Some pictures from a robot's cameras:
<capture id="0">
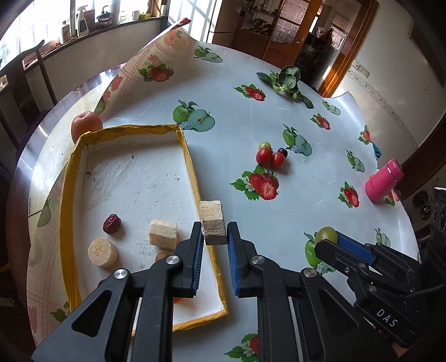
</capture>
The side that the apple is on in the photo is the left.
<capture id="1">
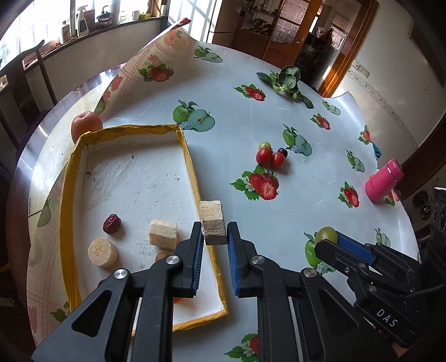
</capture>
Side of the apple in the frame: left.
